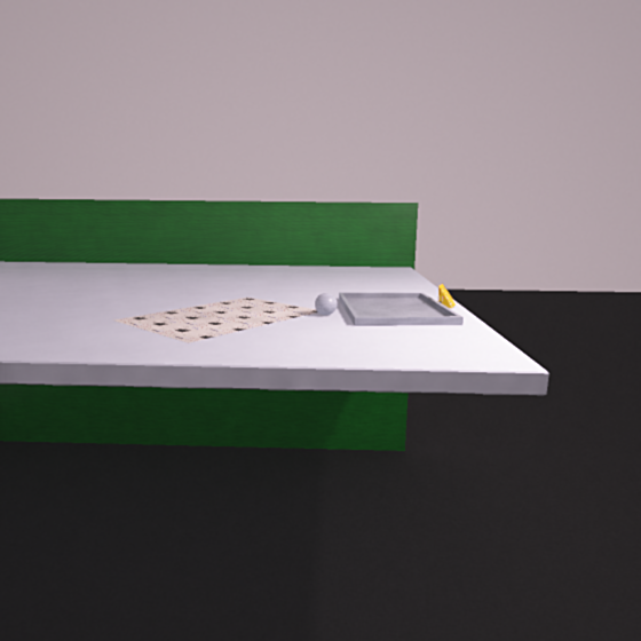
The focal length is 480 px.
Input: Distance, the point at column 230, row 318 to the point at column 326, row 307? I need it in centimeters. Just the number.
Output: 16.5
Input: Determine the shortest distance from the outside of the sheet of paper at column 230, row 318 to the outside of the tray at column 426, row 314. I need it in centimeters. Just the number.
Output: 3.9
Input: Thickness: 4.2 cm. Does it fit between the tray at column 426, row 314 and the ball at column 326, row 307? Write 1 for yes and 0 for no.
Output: 0
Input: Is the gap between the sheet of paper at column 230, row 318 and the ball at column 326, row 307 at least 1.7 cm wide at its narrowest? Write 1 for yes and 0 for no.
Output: 0
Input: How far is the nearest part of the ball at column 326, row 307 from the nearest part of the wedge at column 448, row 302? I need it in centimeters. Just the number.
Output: 21.4
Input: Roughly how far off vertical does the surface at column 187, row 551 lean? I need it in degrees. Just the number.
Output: 90
